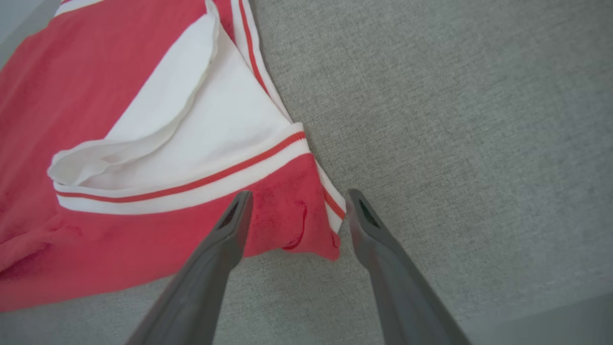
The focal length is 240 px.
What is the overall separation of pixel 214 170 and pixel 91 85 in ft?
0.397

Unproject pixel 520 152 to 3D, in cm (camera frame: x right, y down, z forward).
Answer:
(9.3, -1.6, 9.8)

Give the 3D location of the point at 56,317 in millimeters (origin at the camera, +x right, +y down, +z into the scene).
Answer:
(-189, 97, 165)

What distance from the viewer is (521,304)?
4.12 inches

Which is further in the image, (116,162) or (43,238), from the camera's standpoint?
(43,238)

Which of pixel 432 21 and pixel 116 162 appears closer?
pixel 432 21

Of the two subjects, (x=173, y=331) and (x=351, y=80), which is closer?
(x=173, y=331)

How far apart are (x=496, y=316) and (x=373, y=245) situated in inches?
3.42

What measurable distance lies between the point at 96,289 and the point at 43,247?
60 millimetres

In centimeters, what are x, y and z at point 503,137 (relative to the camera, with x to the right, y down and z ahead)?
(8.6, -2.3, 10.0)

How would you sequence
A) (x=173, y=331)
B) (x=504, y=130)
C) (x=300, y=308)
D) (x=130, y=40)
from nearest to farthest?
(x=173, y=331), (x=504, y=130), (x=300, y=308), (x=130, y=40)

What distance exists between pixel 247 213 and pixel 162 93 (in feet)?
0.329

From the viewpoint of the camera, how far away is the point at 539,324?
106mm

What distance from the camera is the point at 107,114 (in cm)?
15.5

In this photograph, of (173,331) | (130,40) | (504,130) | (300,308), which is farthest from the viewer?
(130,40)

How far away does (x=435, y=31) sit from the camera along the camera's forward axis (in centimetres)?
10.9

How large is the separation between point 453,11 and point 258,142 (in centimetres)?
11.5

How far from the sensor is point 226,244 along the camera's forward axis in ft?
0.272

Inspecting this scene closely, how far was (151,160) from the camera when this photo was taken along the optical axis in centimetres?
14.3

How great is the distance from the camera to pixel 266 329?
0.129m

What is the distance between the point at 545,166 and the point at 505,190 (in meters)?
0.019

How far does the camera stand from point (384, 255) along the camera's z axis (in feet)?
0.239

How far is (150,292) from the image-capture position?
0.152m
